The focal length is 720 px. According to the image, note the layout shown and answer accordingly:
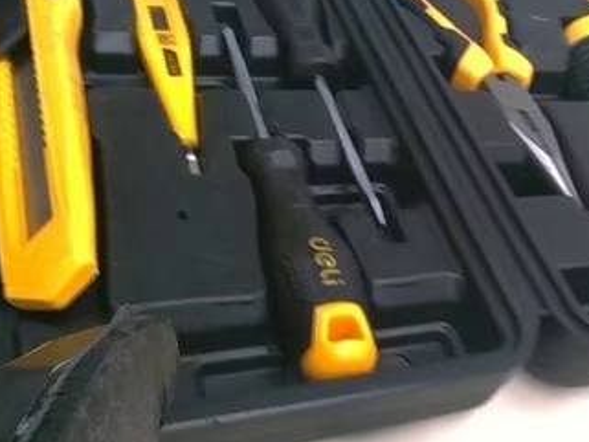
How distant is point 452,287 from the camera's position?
20.2 centimetres

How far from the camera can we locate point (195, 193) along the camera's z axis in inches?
8.26

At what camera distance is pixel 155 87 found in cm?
24.6

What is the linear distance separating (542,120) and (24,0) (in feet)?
0.59

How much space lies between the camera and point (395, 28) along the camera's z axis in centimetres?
27.7

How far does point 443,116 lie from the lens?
24.3cm

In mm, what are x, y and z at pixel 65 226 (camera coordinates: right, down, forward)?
(-57, 2, 189)

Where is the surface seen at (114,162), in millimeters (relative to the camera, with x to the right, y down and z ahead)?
(-51, -16, 213)

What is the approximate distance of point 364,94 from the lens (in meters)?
0.26

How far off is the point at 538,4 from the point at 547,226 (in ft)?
0.47

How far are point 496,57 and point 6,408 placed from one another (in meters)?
0.25

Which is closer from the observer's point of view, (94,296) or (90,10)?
(94,296)

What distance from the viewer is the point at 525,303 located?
0.19 meters

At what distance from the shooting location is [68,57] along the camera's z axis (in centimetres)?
22.9

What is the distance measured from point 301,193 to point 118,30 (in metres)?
0.09

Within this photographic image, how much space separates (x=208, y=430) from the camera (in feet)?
0.51

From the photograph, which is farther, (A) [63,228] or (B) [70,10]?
(B) [70,10]

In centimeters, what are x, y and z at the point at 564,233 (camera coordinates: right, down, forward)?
(8.4, 0.4, 21.6)

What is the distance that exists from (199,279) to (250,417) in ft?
0.15

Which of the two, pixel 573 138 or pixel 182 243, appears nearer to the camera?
pixel 182 243

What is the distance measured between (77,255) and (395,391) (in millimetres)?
85
